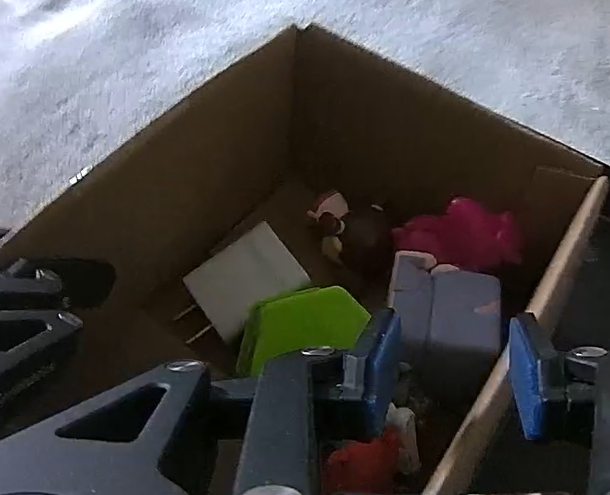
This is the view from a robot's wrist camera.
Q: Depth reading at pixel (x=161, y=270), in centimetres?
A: Approximately 27.4 cm
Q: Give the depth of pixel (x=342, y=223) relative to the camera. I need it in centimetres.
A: Approximately 28.0 cm
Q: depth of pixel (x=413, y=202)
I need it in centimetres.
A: Approximately 28.8 cm
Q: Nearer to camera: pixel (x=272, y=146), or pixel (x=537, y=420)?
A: Pixel (x=537, y=420)
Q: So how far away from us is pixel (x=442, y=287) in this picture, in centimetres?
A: Approximately 23.9 cm
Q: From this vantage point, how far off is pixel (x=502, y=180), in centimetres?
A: Approximately 24.8 cm
